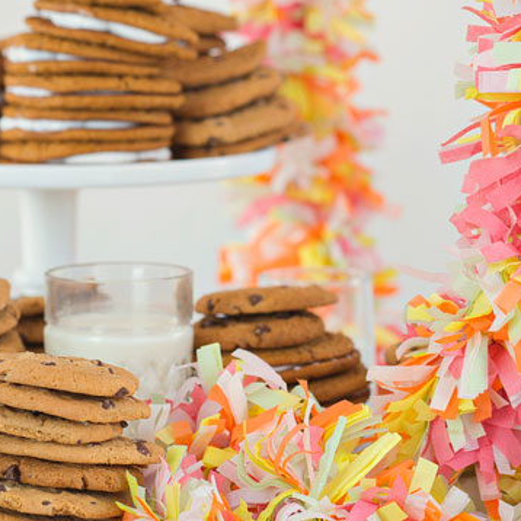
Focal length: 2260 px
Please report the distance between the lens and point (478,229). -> 1008 millimeters
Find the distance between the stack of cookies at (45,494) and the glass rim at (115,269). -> 174 millimeters
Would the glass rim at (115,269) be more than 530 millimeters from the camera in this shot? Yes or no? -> Yes
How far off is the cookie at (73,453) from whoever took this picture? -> 953 millimeters
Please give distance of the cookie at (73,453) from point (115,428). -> 24 millimeters
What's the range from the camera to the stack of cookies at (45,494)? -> 955 millimeters
